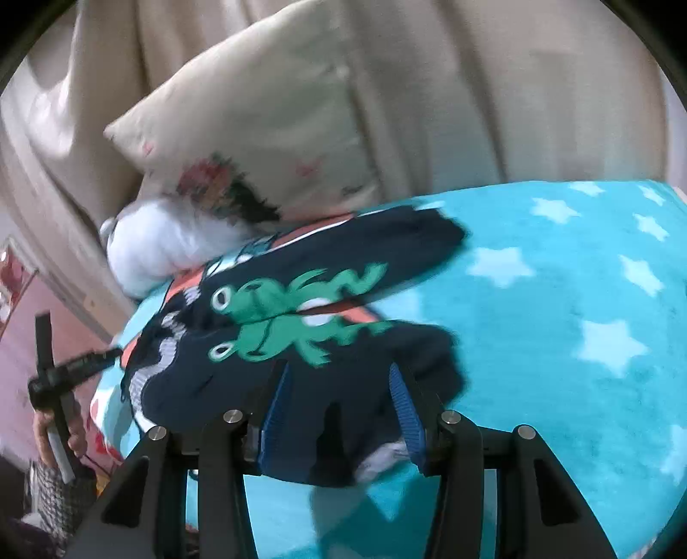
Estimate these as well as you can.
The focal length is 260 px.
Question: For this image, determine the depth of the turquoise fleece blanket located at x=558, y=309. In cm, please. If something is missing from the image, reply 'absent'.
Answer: 14.1 cm

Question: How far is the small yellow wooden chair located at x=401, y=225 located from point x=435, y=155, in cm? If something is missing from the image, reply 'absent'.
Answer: absent

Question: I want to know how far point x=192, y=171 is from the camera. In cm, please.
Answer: 26.2 cm

